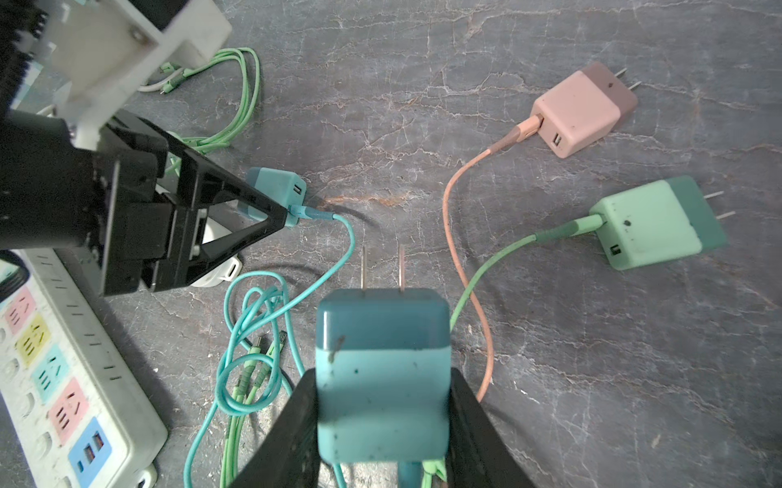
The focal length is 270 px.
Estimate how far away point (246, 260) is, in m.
0.245
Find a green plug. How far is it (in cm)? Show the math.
Position in the image: (661, 224)
Edges: (647, 184), (670, 259)
Span in the image = sqrt((670 - 647)**2 + (259 - 184)**2) = 78 px
Real span ~ 4.1 cm
Distance = focal length * real span / span in the image = 270 * 4.1 / 78 = 14.2 cm
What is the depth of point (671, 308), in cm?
16.0
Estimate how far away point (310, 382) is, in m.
0.086
